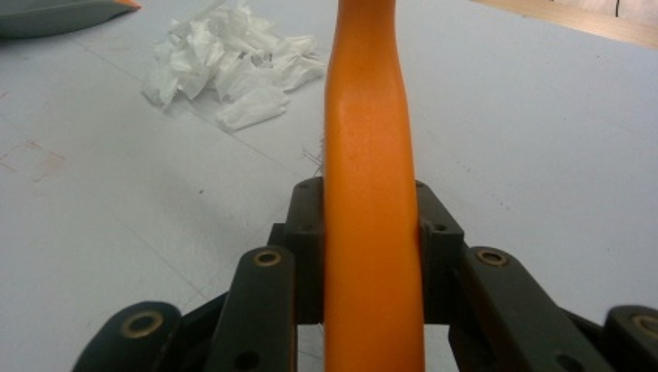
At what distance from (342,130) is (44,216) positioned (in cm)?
22.0

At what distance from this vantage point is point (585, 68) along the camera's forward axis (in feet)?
0.958

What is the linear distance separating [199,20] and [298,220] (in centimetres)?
23.6

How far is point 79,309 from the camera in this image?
0.176 metres

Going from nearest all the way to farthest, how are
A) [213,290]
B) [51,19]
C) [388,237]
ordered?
[388,237]
[213,290]
[51,19]

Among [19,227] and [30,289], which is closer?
[30,289]

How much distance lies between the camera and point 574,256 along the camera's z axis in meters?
0.189

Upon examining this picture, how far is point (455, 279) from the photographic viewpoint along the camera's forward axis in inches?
2.95

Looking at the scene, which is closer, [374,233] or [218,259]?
[374,233]

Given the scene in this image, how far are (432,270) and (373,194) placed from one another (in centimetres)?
2.2

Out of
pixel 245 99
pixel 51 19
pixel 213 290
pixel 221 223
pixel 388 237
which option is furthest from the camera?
pixel 51 19

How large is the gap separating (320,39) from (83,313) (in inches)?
11.27

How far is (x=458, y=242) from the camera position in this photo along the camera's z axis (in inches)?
2.94

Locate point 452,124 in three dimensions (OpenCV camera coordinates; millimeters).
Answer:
(93, -46, 254)

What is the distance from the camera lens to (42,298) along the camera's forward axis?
0.179 metres

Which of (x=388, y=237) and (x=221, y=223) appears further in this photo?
(x=221, y=223)

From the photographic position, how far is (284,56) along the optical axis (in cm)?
28.4

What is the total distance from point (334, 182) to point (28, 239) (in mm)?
216

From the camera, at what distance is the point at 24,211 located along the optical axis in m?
0.212

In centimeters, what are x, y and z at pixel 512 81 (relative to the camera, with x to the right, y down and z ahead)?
(15.6, -8.8, 28.3)

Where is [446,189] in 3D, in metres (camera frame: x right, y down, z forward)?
(0.076, 0.003, 0.219)

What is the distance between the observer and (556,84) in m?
0.280

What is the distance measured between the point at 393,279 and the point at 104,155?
24.3 centimetres
